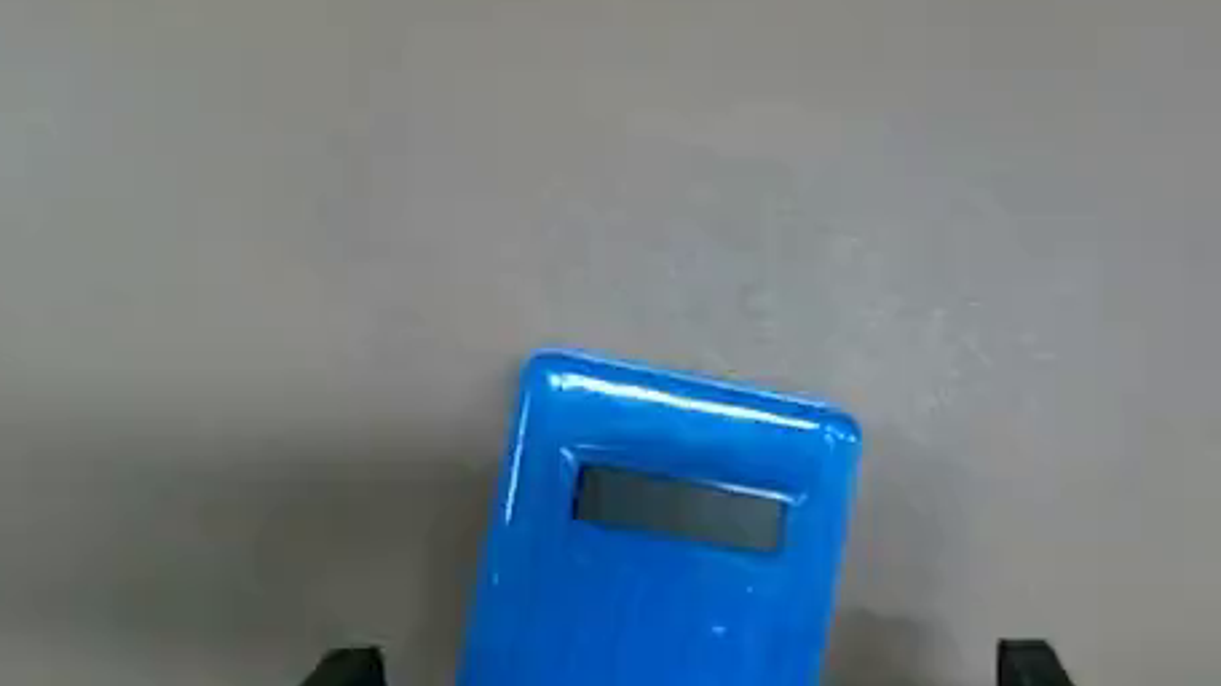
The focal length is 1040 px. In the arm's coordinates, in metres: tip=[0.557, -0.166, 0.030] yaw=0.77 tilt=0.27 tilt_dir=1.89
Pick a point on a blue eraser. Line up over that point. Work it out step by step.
Blue eraser: pixel (662, 633)
Where the gripper would land: (701, 652)
Error right in the image ≈ -0.006 m
Error up in the image ≈ 0.005 m
Image right, in the arm's axes = (cos(yaw), sin(yaw)) = (cos(0.77), sin(0.77)) = (0.718, 0.696)
Image up, in the arm's axes = (-sin(yaw), cos(yaw)) = (-0.696, 0.718)
Move = error right * image right + error up * image up = -0.006 * (0.718, 0.696) + 0.005 * (-0.696, 0.718) = (-0.008, -0.001) m
New position = tip + move = (0.557, -0.166) + (-0.008, -0.001) = (0.549, -0.167) m
Length of the move = sqrt((-0.008)^2 + (-0.001)^2) = 0.008 m
Lined up to begin with (within 0.02 m)? 0.008 < 0.02, so yes
